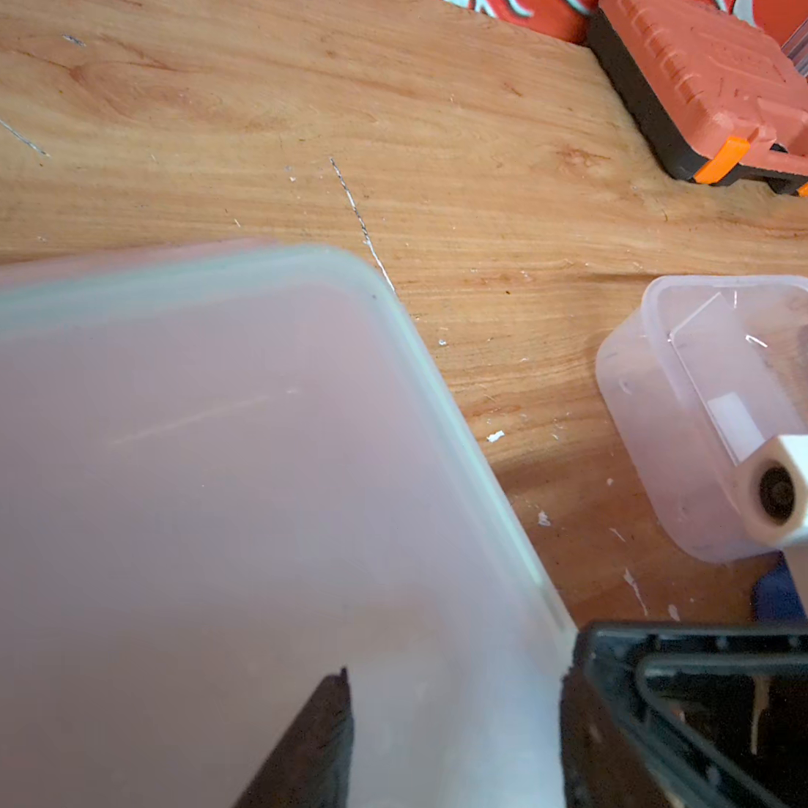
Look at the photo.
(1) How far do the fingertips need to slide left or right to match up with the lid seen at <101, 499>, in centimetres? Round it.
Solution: left: 11
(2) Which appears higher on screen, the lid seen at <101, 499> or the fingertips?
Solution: the lid seen at <101, 499>
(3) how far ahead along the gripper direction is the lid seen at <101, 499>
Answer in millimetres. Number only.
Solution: 72
